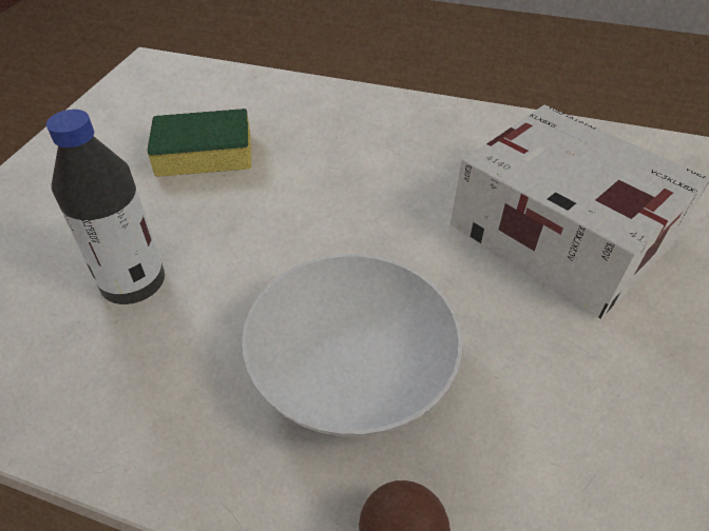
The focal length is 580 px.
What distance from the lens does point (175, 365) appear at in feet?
1.574

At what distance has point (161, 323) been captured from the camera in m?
0.508

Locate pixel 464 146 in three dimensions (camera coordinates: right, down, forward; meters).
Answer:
(0.128, -0.138, 0.689)

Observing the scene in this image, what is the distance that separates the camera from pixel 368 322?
0.506 m

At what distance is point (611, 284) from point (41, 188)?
0.585 metres

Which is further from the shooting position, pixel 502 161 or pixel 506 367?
pixel 502 161

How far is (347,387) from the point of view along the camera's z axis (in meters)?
0.463

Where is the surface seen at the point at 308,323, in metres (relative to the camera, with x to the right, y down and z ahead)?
(-0.040, 0.050, 0.501)

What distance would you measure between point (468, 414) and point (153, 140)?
43.8cm

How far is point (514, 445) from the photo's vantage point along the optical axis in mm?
437

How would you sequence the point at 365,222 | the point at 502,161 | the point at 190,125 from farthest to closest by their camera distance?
the point at 190,125
the point at 365,222
the point at 502,161

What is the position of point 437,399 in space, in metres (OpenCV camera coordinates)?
(0.058, 0.094, 0.412)

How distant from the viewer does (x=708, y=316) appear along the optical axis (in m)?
0.522

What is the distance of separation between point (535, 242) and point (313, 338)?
0.213 meters

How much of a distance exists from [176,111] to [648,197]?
548 mm

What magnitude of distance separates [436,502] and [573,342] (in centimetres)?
20.9

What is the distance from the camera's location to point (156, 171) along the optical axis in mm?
640

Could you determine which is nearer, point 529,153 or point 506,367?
point 506,367

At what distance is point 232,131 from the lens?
646 mm

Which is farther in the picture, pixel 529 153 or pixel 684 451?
pixel 529 153

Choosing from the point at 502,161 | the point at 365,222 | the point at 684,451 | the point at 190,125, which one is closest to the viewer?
the point at 684,451

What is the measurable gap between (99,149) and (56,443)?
22.5cm

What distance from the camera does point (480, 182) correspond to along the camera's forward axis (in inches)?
21.10
